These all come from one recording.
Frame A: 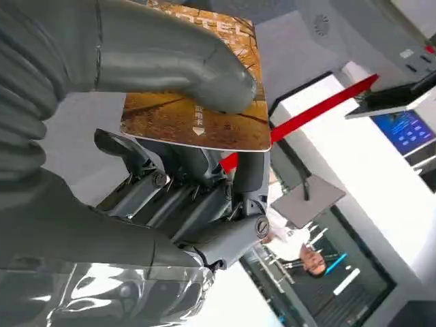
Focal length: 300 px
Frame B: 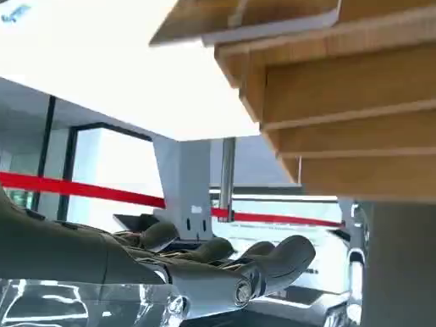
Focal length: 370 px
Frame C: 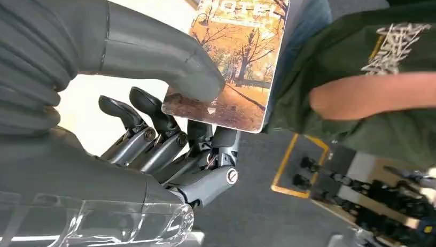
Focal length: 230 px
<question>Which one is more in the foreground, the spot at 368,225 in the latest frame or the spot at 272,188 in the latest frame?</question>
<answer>the spot at 368,225 in the latest frame</answer>
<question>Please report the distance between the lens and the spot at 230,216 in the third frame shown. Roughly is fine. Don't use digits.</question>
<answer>one hundred fifty-three centimetres</answer>
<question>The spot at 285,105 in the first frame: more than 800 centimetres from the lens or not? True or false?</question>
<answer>false</answer>
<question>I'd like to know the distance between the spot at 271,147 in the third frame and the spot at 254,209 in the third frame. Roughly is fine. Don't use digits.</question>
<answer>forty-six centimetres</answer>
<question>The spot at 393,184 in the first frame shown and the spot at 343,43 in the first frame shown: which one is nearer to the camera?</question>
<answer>the spot at 343,43 in the first frame shown</answer>
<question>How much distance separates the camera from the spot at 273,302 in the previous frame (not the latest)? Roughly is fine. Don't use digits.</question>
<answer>six hundred thirty centimetres</answer>
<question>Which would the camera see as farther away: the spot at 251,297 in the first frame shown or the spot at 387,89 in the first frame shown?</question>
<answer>the spot at 251,297 in the first frame shown</answer>
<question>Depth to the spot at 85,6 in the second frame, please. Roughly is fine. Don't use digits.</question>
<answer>twenty-nine centimetres</answer>
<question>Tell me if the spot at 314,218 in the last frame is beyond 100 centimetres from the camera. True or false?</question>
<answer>true</answer>
